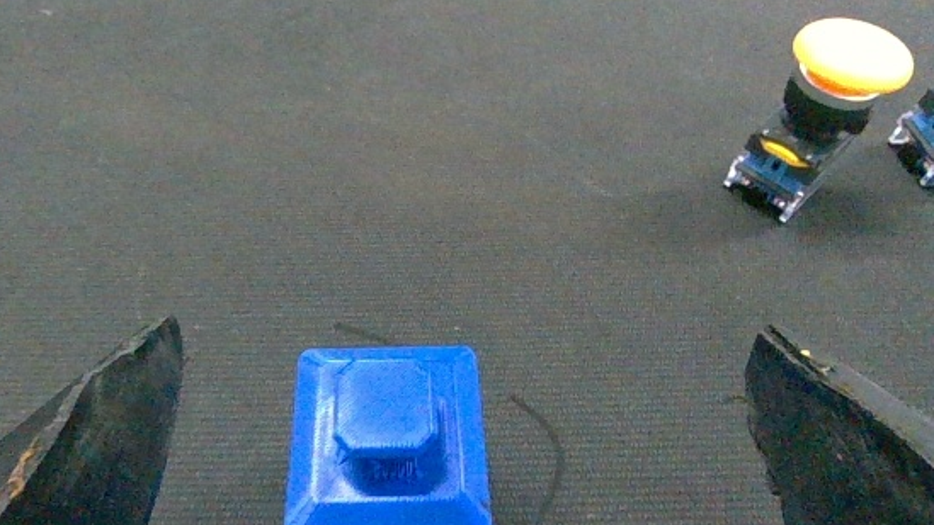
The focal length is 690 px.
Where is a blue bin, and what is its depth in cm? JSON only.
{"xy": [387, 512], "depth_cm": 14.3}
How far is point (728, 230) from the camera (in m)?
0.288
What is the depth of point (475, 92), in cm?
35.1
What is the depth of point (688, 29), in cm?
38.9
